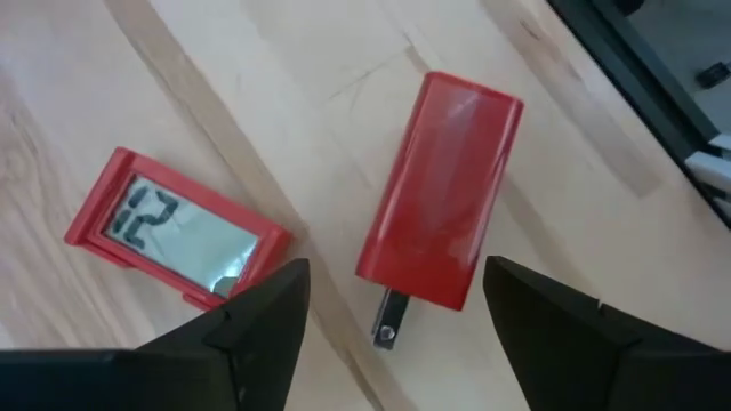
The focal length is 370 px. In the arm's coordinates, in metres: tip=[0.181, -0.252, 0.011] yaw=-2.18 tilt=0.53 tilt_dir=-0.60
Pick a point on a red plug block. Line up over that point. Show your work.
Red plug block: at (440, 187)
Spot straight below the gripper: (402, 273)
Error right in the picture ≈ 0.006 m
Error up in the picture ≈ 0.019 m
Picture right, in the arm's axes = (cos(yaw), sin(yaw)) = (cos(-2.18), sin(-2.18)) = (-0.572, -0.820)
Picture up, in the arm's axes = (-sin(yaw), cos(yaw)) = (0.820, -0.572)
Move = error right * picture right + error up * picture up = 0.006 * (-0.572, -0.820) + 0.019 * (0.820, -0.572) = (0.012, -0.016) m
Goal = tip + move = (0.181, -0.252) + (0.012, -0.016) = (0.193, -0.268) m
Distance to move = sqrt(0.012^2 + (-0.016)^2) = 0.02000 m
Lined up to begin with (within 0.02 m)? 0.02000 >= 0.02, so no
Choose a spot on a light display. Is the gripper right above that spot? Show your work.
Light display: at (171, 228)
Spot straight below the gripper: (402, 273)
Error right in the picture ≈ -0.075 m
Error up in the picture ≈ 0.015 m
Picture right, in the arm's axes = (cos(yaw), sin(yaw)) = (cos(-2.18), sin(-2.18)) = (-0.572, -0.820)
Picture up, in the arm's axes = (-sin(yaw), cos(yaw)) = (0.820, -0.572)
Move = error right * picture right + error up * picture up = -0.075 * (-0.572, -0.820) + 0.015 * (0.820, -0.572) = (0.055, 0.053) m
Goal = tip + move = (0.181, -0.252) + (0.055, 0.053) = (0.236, -0.199) m
Distance to move = sqrt(0.055^2 + 0.053^2) = 0.076 m
Lined up (within 0.02 m)? 0.076 >= 0.02, so no
